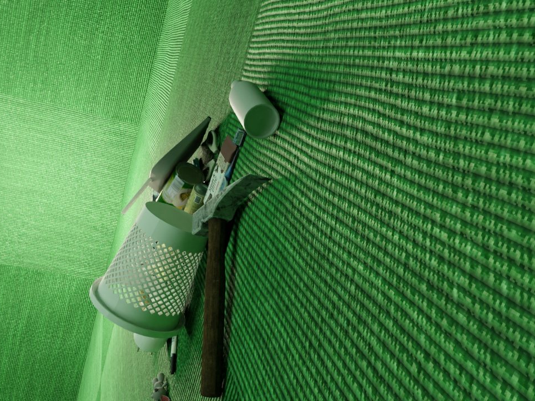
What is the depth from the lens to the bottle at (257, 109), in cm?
79.7
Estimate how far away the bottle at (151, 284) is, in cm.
118.1
